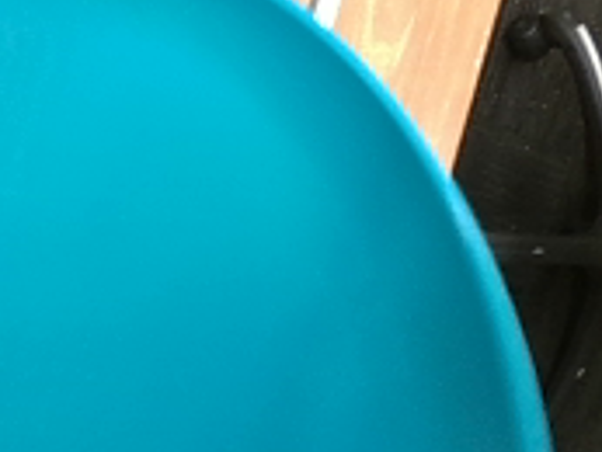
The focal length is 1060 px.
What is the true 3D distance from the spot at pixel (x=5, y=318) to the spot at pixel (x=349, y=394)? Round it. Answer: 6 cm
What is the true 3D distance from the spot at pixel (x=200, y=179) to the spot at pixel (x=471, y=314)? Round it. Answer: 4 cm
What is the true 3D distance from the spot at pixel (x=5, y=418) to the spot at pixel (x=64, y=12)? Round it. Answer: 6 cm
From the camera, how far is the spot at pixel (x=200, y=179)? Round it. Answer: 15 cm
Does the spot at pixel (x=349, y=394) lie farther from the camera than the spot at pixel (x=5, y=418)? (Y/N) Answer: N
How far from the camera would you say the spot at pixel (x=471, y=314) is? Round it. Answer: 13 cm
